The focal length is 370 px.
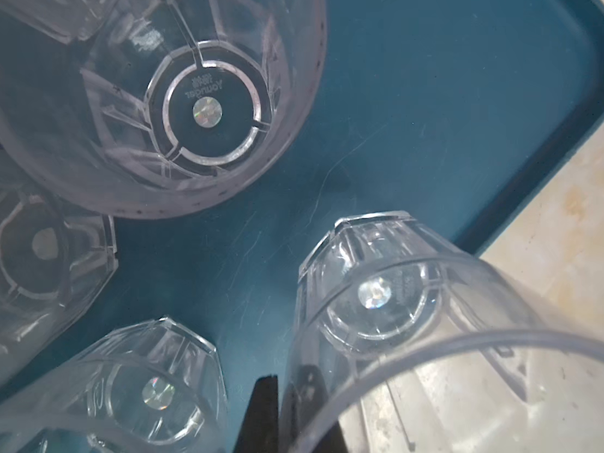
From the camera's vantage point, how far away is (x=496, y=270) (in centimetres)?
18.9

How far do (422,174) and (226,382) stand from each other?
0.431 ft

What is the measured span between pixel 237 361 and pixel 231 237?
5.5cm

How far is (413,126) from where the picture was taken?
177 mm

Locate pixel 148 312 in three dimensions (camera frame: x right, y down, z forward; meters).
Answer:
(-0.072, 0.037, 0.172)

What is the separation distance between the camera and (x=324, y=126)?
0.567 ft

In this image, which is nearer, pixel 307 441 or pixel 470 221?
pixel 307 441

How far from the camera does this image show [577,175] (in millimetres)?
190

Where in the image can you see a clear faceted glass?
[435, 331]

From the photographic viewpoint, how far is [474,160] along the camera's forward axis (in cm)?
18.1

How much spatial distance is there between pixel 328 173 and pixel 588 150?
134mm

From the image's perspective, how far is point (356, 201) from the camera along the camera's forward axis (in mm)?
177

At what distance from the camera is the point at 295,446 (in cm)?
7.3

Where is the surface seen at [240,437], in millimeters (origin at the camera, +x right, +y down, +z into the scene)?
(-12, 38, 75)

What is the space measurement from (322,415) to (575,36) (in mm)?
209

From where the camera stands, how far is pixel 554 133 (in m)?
0.18

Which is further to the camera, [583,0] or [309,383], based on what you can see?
[583,0]
